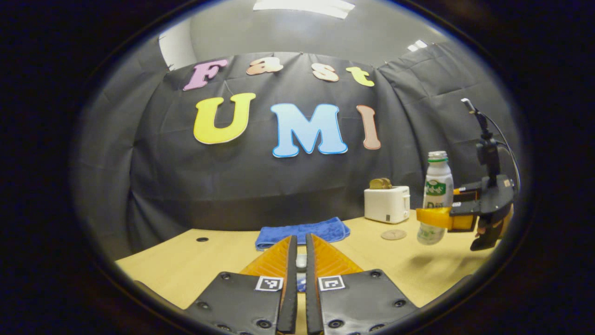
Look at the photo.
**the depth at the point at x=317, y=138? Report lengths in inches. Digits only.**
27.5

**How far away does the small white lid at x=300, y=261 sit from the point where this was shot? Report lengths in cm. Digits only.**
7.9

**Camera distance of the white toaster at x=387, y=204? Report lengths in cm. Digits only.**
52.0

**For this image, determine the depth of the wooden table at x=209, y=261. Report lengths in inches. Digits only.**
12.0

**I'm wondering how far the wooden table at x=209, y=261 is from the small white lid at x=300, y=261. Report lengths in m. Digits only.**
0.423

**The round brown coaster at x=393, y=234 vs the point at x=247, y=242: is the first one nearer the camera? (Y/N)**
Y

